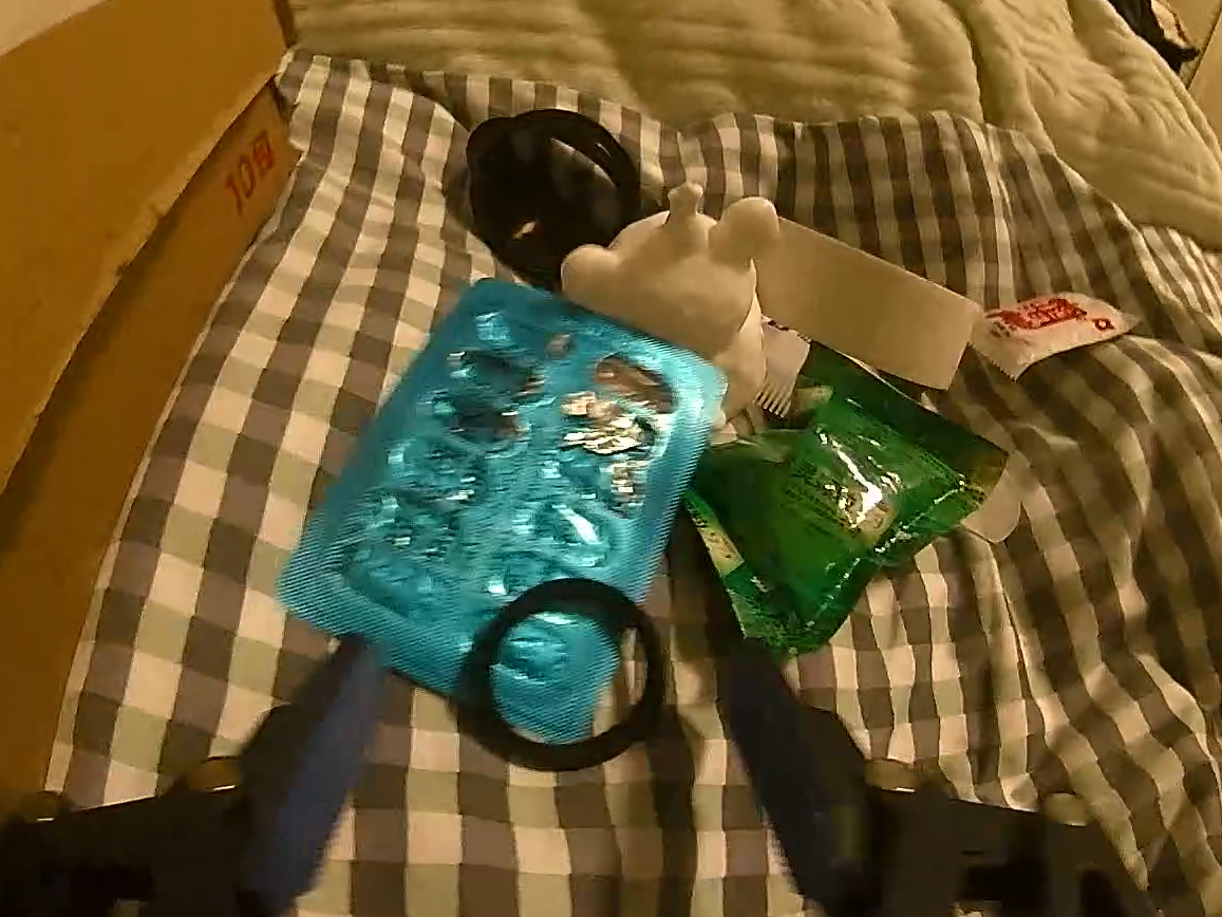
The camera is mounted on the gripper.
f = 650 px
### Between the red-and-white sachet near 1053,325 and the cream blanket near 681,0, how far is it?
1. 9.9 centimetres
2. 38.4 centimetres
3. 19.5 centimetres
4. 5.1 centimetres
3

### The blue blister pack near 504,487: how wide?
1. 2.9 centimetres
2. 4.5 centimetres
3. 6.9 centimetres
3

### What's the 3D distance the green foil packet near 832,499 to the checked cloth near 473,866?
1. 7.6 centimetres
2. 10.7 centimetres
2

